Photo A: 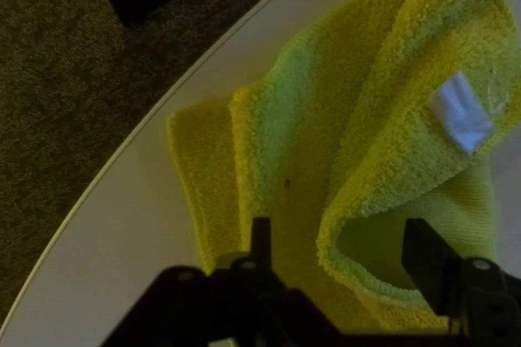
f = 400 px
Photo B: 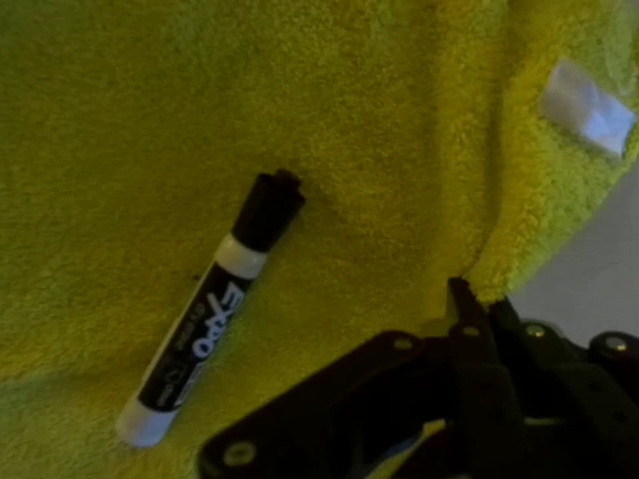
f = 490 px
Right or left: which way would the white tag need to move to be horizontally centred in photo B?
Left.

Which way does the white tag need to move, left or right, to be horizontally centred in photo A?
Left.

